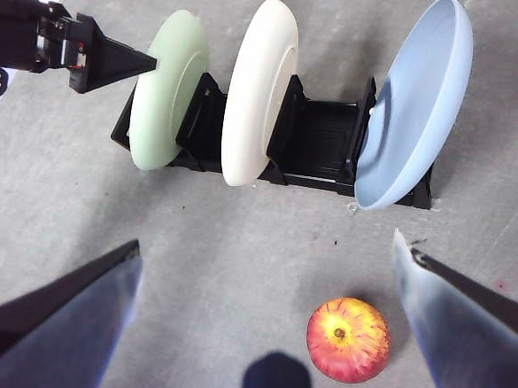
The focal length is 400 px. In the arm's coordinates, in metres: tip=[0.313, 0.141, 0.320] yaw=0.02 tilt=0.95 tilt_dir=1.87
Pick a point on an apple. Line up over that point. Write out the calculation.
Apple: at (347, 329)
Where the gripper would land: (373, 346)
Error right in the image ≈ -0.020 m
Error up in the image ≈ 0.013 m
Image right, in the arm's axes = (cos(yaw), sin(yaw)) = (cos(0.02), sin(0.02)) = (1.000, 0.020)
Image up, in the arm's axes = (-sin(yaw), cos(yaw)) = (-0.020, 1.000)
Move = error right × image right + error up × image up = -0.020 × (1.000, 0.020) + 0.013 × (-0.020, 1.000) = (-0.020, 0.013) m
Target = tip + move = (0.313, 0.141) + (-0.020, 0.013) = (0.293, 0.154) m
Length of the move = √((-0.020)² + 0.013²) = 0.024 m
Already lined up (within 0.02 m)? 0.024 ≥ 0.02, so no
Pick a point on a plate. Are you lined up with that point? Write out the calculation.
Plate: at (420, 99)
Where the gripper would land: (373, 346)
Error right in the image ≈ 0.075 m
Error up in the image ≈ 0.215 m
Image right, in the arm's axes = (cos(yaw), sin(yaw)) = (cos(0.02), sin(0.02)) = (1.000, 0.020)
Image up, in the arm's axes = (-sin(yaw), cos(yaw)) = (-0.020, 1.000)
Move = error right × image right + error up × image up = 0.075 × (1.000, 0.020) + 0.215 × (-0.020, 1.000) = (0.071, 0.216) m
Target = tip + move = (0.313, 0.141) + (0.071, 0.216) = (0.384, 0.357) m
Length of the move = √(0.071² + 0.216²) = 0.227 m
Lined up (within 0.02 m)? 0.227 ≥ 0.02, so no
